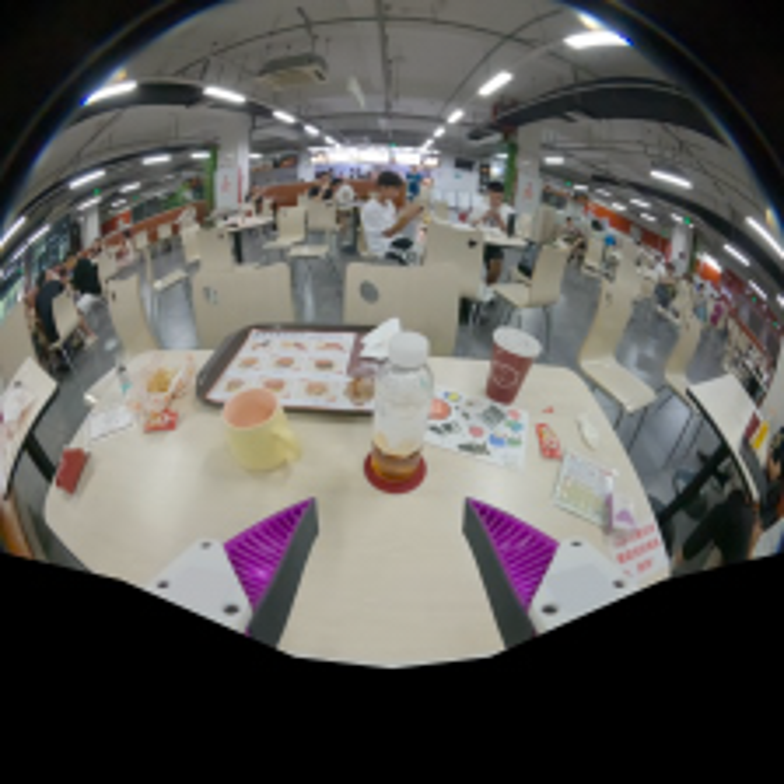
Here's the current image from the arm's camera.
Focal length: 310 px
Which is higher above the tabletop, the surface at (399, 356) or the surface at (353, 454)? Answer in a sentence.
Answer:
The one that's higher is the surface at (399, 356).
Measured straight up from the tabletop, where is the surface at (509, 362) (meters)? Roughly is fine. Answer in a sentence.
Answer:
The surface at (509, 362) is 0.09 m above the tabletop.
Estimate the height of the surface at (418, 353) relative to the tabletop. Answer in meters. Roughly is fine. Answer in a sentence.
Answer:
The surface at (418, 353) is 0.20 m above the tabletop.
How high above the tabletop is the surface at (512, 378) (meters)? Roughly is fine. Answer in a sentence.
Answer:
Relative to the tabletop, the height of the surface at (512, 378) is 0.06 m.
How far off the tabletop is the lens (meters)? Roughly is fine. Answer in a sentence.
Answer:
The lens's height over the tabletop is 0.36 m.
